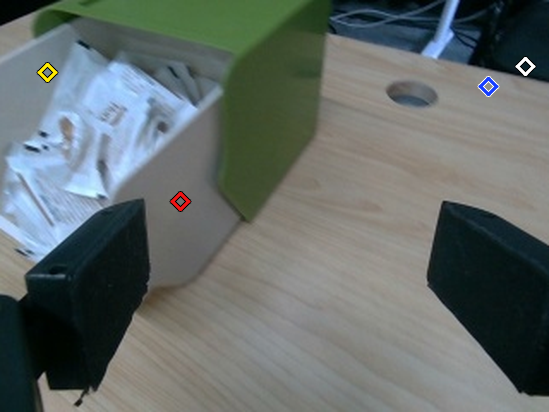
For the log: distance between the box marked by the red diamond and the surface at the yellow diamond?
About 13.2 cm apart.
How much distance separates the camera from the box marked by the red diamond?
Approximately 18.8 cm.
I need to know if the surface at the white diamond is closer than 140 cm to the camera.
yes
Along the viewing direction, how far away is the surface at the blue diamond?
Roughly 39.4 cm from the viewpoint.
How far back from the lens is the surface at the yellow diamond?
It's roughly 22.6 cm from the lens.
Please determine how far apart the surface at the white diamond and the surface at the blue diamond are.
It's about 46.3 cm.
